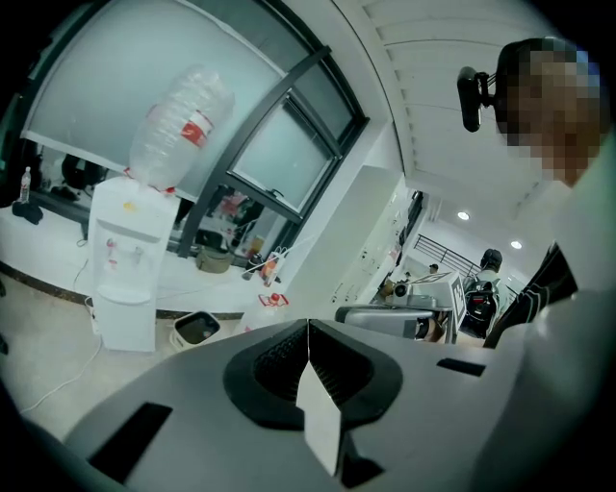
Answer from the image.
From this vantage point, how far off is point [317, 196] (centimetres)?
about 148.8 cm
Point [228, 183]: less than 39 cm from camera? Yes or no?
no
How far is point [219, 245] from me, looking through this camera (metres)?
about 1.289 m
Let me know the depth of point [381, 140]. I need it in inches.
about 52.6 in
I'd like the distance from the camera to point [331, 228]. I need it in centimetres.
about 131.4 cm
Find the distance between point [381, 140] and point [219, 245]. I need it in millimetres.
about 2093 mm
